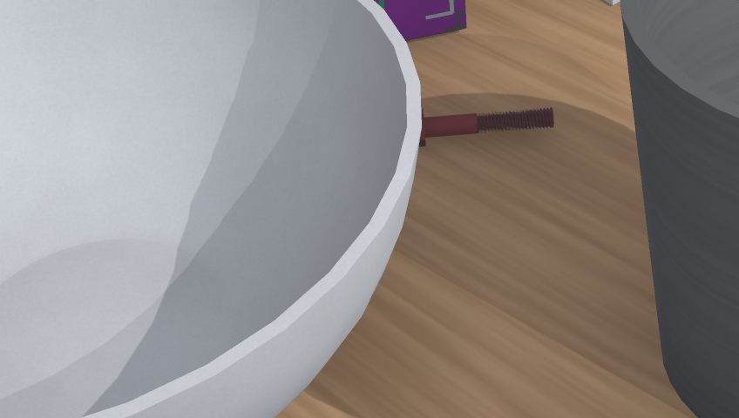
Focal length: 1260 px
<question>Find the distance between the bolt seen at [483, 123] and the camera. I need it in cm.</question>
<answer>35.3 cm</answer>
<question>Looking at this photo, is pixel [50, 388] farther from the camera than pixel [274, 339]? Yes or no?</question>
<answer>yes</answer>
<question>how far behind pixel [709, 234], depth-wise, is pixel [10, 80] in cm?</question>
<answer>11.0 cm</answer>
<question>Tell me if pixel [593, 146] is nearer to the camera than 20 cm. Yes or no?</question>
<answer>no</answer>
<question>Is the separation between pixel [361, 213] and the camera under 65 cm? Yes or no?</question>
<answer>yes</answer>
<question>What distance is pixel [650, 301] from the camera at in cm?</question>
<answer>30.6 cm</answer>
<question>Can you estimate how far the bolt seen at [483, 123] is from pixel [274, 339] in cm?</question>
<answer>15.1 cm</answer>
